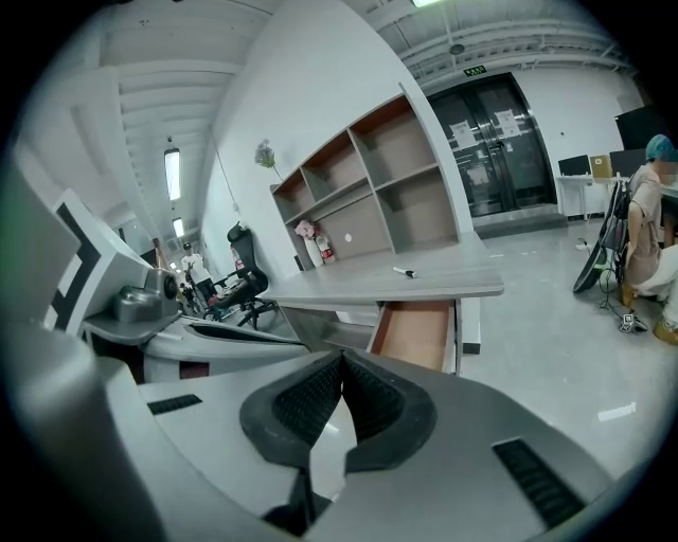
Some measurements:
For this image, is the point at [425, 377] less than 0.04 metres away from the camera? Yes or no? No.
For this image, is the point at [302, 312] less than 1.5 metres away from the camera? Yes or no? Yes.
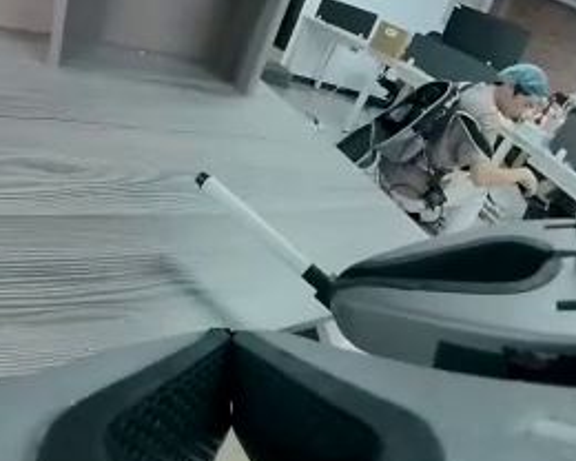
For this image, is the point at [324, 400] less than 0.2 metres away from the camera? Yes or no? Yes.
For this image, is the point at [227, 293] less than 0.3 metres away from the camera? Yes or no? Yes.
